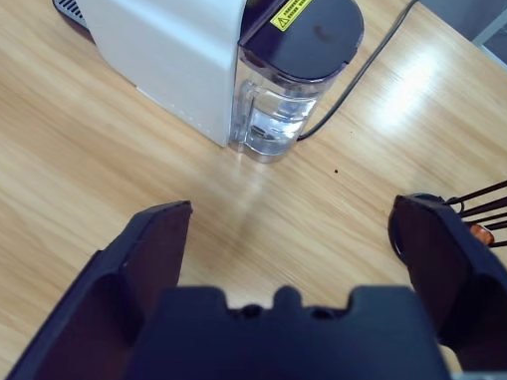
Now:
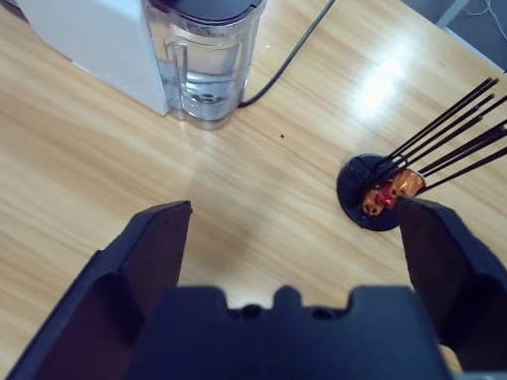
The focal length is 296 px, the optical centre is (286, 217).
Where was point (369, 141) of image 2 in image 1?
[421, 178]
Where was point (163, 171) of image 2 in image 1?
[220, 202]
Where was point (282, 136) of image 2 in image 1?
[336, 171]
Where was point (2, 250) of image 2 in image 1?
[62, 277]
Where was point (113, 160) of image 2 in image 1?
[172, 189]
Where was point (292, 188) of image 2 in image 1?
[344, 225]
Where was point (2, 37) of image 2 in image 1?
[66, 56]
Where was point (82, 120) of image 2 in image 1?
[144, 147]
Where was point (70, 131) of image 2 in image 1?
[132, 158]
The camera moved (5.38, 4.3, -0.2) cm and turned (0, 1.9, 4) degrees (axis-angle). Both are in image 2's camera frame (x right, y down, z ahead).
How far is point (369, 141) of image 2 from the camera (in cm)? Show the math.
Same point in image 1: (421, 178)
Lens distortion: small
With the camera's turn undone = (421, 178) rotated by (0, -1.9, -4) degrees = (406, 170)
Parallax in x = 406 - 369 = 37 px
Pixels from centre = 406 - 286 = 120 px
Depth = (focal length · move right - pixels from centre · move ahead) / parallax = (296 · 5.38 - 120 · (-0.2)) / 37 = (1592.48 - (-24)) / 37 = 1616.48 / 37 = 43.7 cm
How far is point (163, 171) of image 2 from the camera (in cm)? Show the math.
Same point in image 1: (220, 202)
Lens distortion: small
With the camera's turn undone = (220, 202) rotated by (0, -1.9, -4) degrees = (209, 207)
Parallax in x = 209 - 163 = 46 px
Pixels from centre = 209 - 286 = -77 px
Depth = (focal length · move right - pixels from centre · move ahead) / parallax = (296 · 5.38 - (-77) · (-0.2)) / 46 = (1592.48 - 15.4) / 46 = 1577.08 / 46 = 34.3 cm
